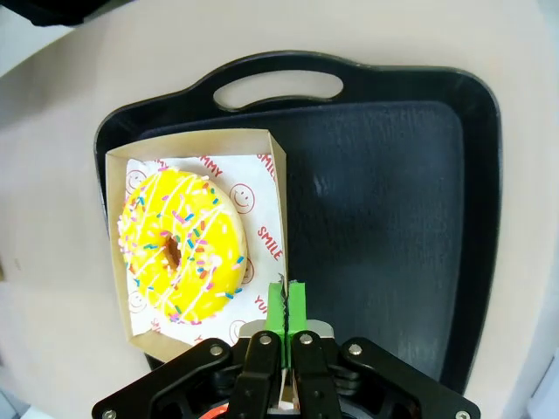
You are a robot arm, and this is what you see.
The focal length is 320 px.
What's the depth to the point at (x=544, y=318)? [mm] about 211 millimetres
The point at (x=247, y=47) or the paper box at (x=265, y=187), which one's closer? the paper box at (x=265, y=187)
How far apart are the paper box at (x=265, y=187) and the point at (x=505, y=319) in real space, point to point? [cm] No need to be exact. about 24 centimetres
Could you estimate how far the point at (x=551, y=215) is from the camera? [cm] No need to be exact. about 19 centimetres
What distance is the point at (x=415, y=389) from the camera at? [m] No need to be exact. about 0.07 metres
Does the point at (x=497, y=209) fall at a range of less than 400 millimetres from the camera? yes
